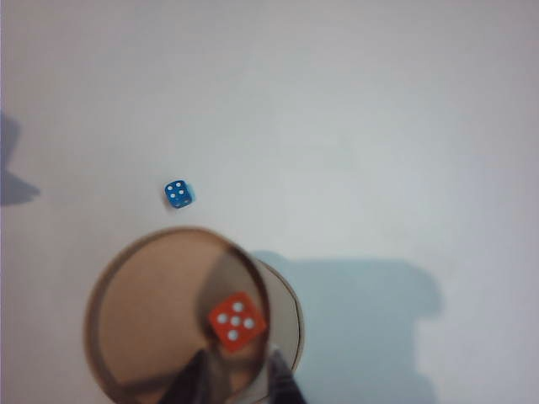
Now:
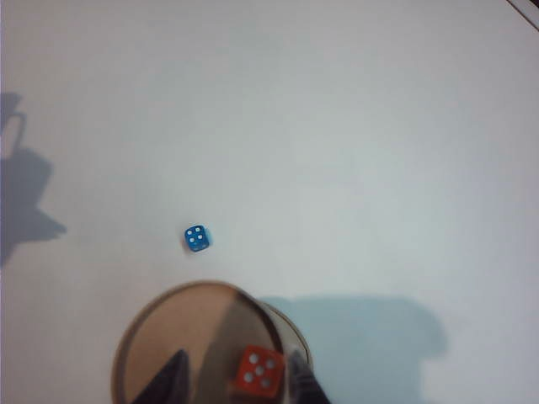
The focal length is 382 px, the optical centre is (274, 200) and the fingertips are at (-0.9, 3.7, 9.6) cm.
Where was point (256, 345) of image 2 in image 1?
[237, 292]
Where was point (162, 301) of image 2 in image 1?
[141, 247]
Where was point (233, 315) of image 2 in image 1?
[214, 262]
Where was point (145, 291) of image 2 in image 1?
[121, 241]
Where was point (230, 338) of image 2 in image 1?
[209, 284]
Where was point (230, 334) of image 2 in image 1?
[210, 281]
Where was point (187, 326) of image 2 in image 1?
[165, 272]
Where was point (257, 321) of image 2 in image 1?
[240, 268]
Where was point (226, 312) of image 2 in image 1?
[206, 259]
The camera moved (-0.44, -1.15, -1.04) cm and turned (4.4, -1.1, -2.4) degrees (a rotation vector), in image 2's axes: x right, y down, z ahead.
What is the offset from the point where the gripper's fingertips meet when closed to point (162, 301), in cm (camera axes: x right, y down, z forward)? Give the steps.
Same point in image 1: (141, 247)
Lens distortion: small
Corrected for the turn = (141, 247) rotated by (-4.4, 1.1, 2.4) degrees = (145, 271)
Shift in y = 271 - 301 = -30 px
Pixels from centre = 271 - 200 = 71 px
Depth = (focal length * move down - pixels from centre * move ahead) / shift = (382 * (-1.15) - 71 * (-1.04)) / (-30) = (-439.3 - (-73.84)) / (-30) = -365.46 / (-30) = 12.2 cm
Right of the camera = (x - centre x) * depth / focal length = (162 - 274) * 12.2 / 382 = -3.6 cm
Down from the camera = (y - centre y) * depth / focal length = (301 - 200) * 12.2 / 382 = 3.2 cm
Offset = (right, down, depth) - fingertips = (-3.6, 3.2, 12.2) - (-0.9, 3.7, 9.6) = (-2.7, -0.5, 2.6) cm
If I closed now, would that point be between the fingertips? no
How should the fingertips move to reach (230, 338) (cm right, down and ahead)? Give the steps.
Same point in image 1: (209, 284)
Lens distortion: small
Corrected for the turn = (209, 284) rotated by (-4.4, 1.1, 2.4) degrees = (211, 312)
Shift in y = 312 - 338 = -26 px
Pixels from centre = 312 - 200 = 112 px
Depth = (focal length * move down - pixels from centre * move ahead) / shift = (382 * (-1.15) - 112 * (-1.04)) / (-26) = (-439.3 - (-116.48)) / (-26) = -322.82 / (-26) = 12.4 cm
Right of the camera = (x - centre x) * depth / focal length = (230 - 274) * 12.4 / 382 = -1.4 cm
Down from the camera = (y - centre y) * depth / focal length = (338 - 200) * 12.4 / 382 = 4.5 cm
Offset = (right, down, depth) - fingertips = (-1.4, 4.5, 12.4) - (-0.9, 3.7, 9.6) = (-0.5, 0.8, 2.8) cm
If I closed now, would that point be between the fingertips? no
